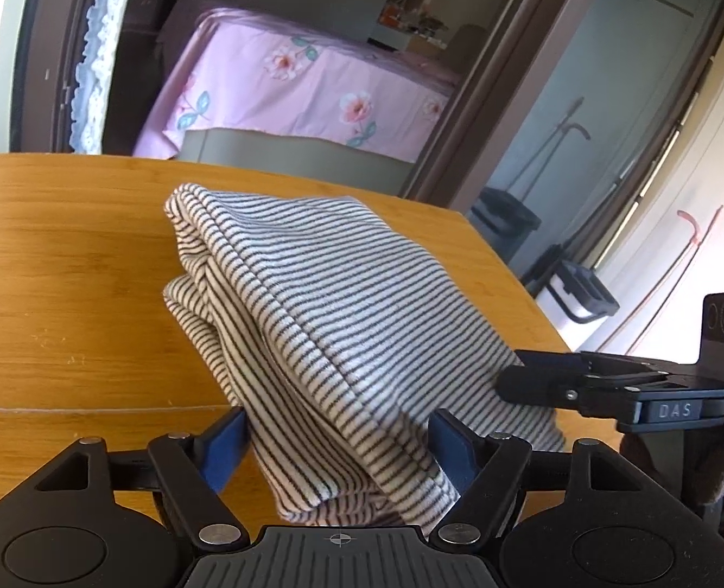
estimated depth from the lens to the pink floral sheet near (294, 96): 1104 mm
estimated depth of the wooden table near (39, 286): 183 mm
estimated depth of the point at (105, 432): 148 mm
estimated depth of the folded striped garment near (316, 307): 149 mm
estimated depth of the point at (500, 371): 193 mm
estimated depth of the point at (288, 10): 2510 mm
